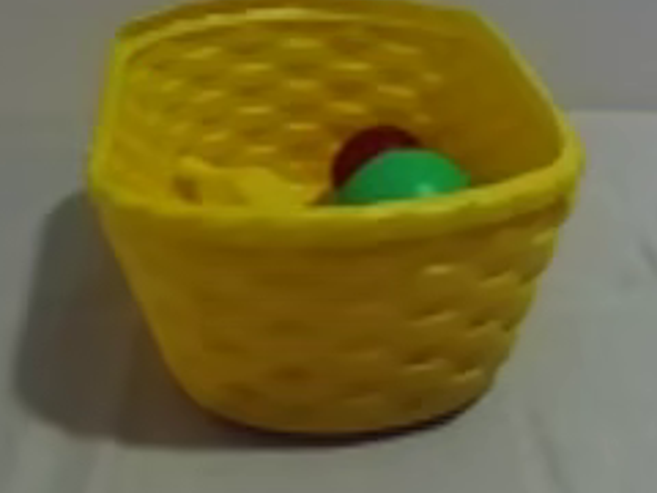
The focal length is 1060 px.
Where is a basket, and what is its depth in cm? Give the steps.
Pixel: (332, 316)
Edge pixels: (90, 193), (556, 235)
Apparent size = √((556 − 90)² + (235 − 193)²) = 468 px
Physical size ≈ 16.5 cm
Depth = focal length × physical size / apparent size = 1060 × 16.5 / 468 = 37.4 cm
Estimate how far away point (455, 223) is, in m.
0.339
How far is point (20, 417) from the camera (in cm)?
44.2
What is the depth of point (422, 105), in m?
0.522
